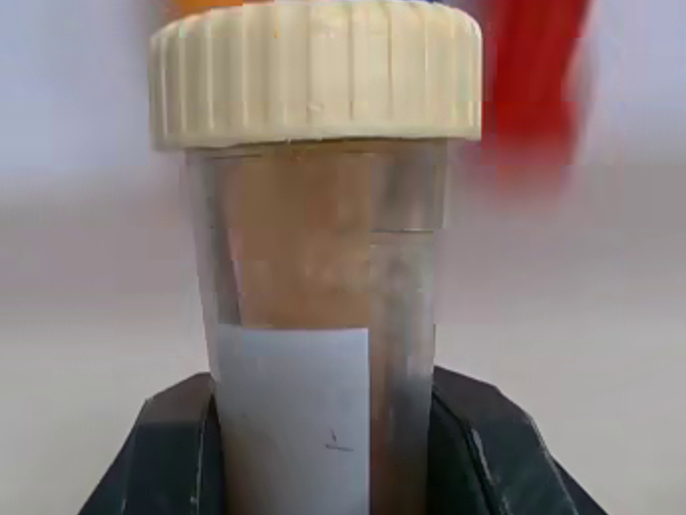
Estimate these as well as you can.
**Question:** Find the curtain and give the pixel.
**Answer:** The camera can't see the curtain from here.

**Question:** The spot at pixel x=231, y=70 to the ribbed cream cap seen at x=317, y=74, how far? Tell me briefly.
**Answer:** My estimate is 0.8 cm.

